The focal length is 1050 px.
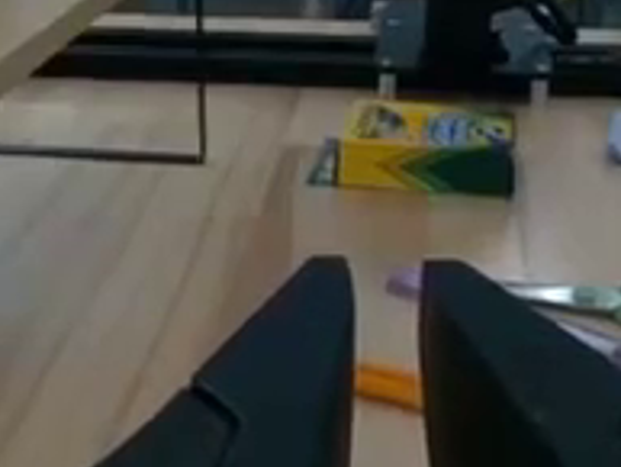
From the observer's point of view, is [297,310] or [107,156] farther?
[107,156]

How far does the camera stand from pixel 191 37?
2.691 feet

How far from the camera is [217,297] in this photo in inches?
19.82

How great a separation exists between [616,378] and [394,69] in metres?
0.685

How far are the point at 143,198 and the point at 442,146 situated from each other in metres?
0.176

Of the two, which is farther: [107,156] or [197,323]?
[107,156]

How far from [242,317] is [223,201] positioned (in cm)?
12.6

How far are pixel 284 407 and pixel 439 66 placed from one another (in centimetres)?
69.4

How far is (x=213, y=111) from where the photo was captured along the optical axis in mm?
735

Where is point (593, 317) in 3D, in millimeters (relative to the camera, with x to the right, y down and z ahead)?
(130, 38, 484)

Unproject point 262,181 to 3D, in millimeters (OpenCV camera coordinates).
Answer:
(-29, -32, 628)

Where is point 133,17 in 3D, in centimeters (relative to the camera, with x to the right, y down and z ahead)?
(-14.7, -17.9, 85.1)

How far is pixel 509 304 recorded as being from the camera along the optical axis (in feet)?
0.306

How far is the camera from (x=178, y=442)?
2.68 inches

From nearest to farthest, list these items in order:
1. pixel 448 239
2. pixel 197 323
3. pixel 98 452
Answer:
1. pixel 98 452
2. pixel 197 323
3. pixel 448 239

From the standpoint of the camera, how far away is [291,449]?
0.221 feet

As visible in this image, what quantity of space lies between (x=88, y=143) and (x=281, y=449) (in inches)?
24.91

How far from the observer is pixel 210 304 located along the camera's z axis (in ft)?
1.631

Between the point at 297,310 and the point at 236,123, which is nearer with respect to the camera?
the point at 297,310

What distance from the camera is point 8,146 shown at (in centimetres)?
67.4

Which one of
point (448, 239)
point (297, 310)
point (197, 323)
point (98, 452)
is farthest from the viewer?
point (448, 239)

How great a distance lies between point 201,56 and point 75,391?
0.404 meters

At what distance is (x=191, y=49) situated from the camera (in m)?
0.806
